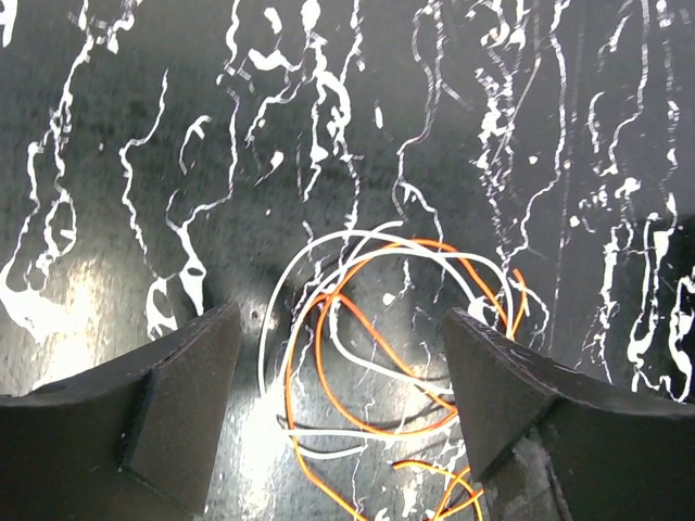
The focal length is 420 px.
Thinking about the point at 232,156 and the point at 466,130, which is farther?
the point at 466,130

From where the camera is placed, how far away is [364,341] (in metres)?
0.219

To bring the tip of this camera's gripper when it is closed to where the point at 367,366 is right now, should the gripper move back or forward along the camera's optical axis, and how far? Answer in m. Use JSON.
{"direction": "forward", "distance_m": 0.062}

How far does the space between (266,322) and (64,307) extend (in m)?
0.084

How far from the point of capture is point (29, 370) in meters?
0.171

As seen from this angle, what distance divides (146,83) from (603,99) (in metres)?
0.273

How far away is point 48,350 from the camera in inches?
6.81

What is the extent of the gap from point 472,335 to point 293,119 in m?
0.141

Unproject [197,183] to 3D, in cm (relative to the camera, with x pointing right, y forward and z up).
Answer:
(-6.9, 19.2, 3.7)

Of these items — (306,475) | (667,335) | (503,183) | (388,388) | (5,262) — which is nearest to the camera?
(5,262)

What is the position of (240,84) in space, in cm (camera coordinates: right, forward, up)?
(-5.1, 19.9, 8.5)

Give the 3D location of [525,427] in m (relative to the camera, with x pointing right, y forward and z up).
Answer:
(0.032, 0.075, -0.029)

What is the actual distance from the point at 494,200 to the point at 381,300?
0.298 feet

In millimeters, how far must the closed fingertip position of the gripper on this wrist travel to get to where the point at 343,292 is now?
66

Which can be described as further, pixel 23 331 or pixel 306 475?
pixel 306 475

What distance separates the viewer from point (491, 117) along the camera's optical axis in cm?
24.5

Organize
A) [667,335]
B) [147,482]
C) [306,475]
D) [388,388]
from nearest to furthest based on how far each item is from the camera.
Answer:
[147,482] < [306,475] < [388,388] < [667,335]

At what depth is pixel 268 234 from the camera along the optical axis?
203 millimetres

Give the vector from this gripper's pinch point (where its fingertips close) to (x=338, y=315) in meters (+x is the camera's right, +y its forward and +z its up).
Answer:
(-0.004, 0.065, -0.006)

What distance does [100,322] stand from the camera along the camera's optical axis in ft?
0.588

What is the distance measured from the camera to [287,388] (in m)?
0.205

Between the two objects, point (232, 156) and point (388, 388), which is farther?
point (388, 388)

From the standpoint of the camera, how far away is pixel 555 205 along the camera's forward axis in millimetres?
260

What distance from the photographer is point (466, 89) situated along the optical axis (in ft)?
0.786

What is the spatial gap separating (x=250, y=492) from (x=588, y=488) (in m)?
0.178

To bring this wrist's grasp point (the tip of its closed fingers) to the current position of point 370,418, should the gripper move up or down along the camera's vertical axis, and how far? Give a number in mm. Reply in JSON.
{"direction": "down", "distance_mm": 61}

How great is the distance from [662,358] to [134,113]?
0.356 meters
